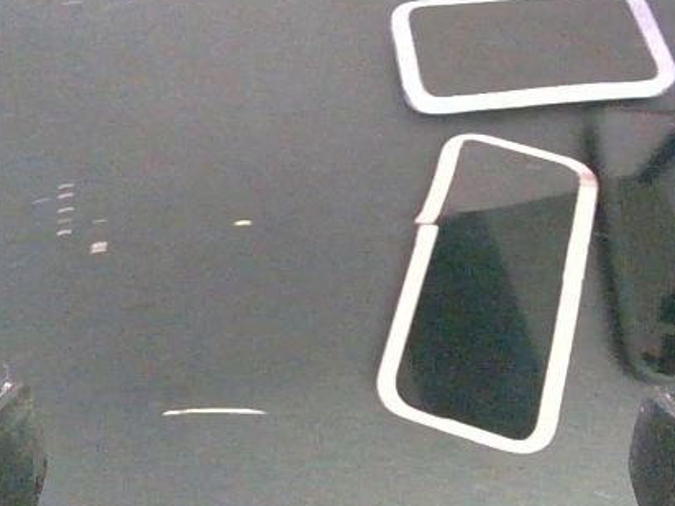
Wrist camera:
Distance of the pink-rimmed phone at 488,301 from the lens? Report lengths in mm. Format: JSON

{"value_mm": 309}

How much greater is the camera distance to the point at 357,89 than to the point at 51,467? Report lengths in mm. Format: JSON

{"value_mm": 79}

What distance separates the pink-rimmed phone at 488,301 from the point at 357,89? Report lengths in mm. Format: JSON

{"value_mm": 142}

